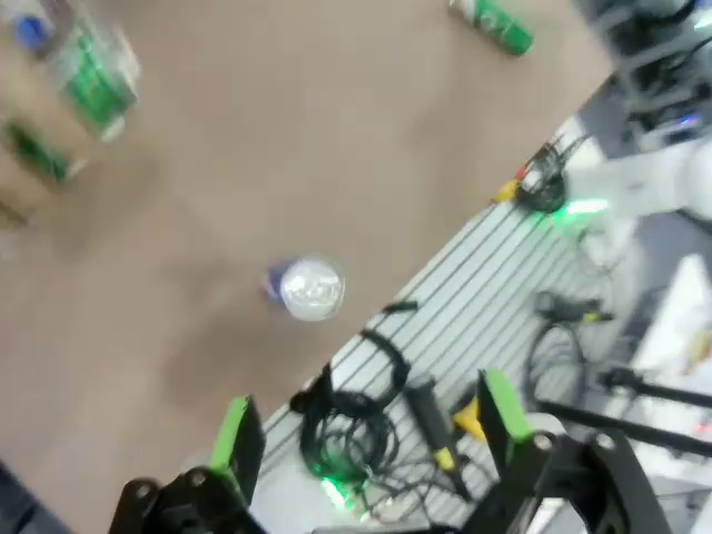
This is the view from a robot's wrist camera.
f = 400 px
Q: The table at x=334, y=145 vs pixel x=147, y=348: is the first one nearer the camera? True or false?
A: false
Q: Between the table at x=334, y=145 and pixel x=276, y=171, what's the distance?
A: ~3.0 inches
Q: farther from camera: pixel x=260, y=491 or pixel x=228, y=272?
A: Probably pixel x=260, y=491.
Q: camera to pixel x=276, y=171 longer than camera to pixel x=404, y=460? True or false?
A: false
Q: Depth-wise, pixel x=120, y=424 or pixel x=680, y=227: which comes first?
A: Pixel x=120, y=424.
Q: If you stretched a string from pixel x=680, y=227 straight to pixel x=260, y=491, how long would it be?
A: Close to 120.0 inches.
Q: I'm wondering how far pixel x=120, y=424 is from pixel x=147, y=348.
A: ~3.8 inches
